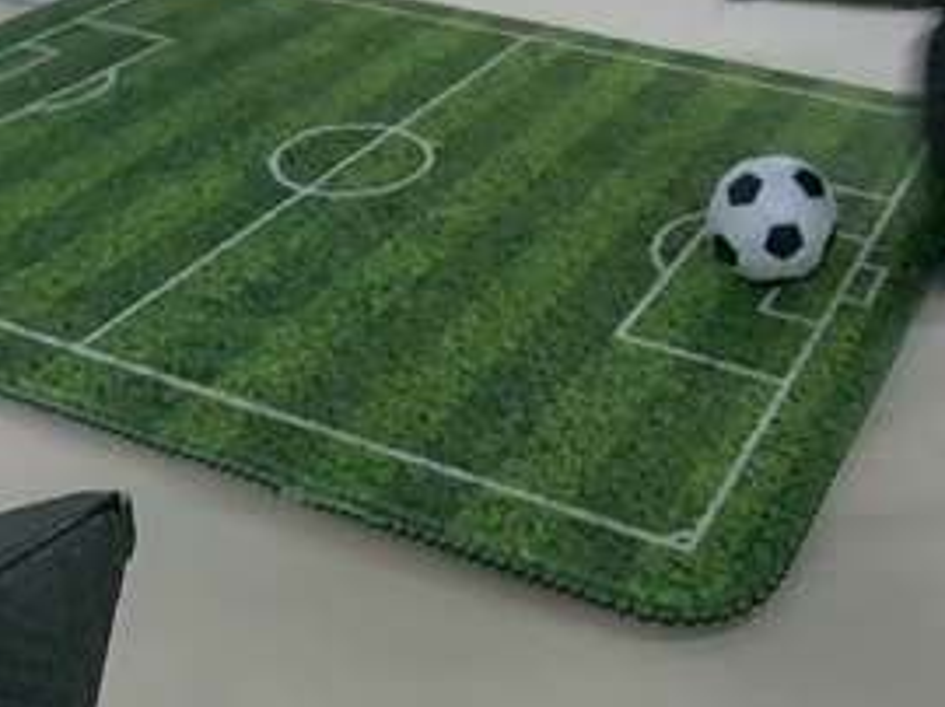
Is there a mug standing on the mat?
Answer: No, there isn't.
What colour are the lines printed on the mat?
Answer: White
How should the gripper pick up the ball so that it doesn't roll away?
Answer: Close evenly on opposite sides
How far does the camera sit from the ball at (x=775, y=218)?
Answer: Approximately 9.7 inches
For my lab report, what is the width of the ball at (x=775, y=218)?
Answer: Approximately 0.9 inches
